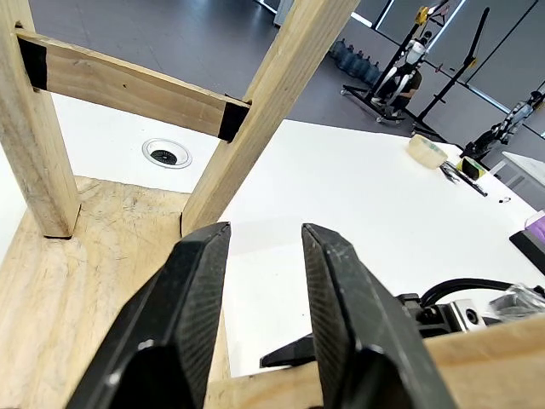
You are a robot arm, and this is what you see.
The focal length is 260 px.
camera-to-point at (40, 370) distance = 0.135 m
nearest to cam (the point at (131, 170)|the point at (89, 287)) = the point at (89, 287)
the point at (15, 352) → the point at (494, 249) length = 0.745 m
depth at the point at (15, 352) = 0.134 m
distance camera to the point at (53, 83) = 0.126 m
the point at (54, 231) observed depth = 0.176 m
camera range to the point at (494, 249) = 0.555 m
